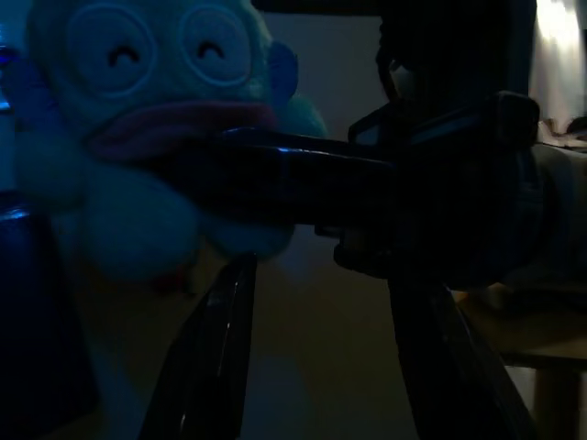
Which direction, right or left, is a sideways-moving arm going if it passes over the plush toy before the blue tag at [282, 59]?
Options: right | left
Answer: right
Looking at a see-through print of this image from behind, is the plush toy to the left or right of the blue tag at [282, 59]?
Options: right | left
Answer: right
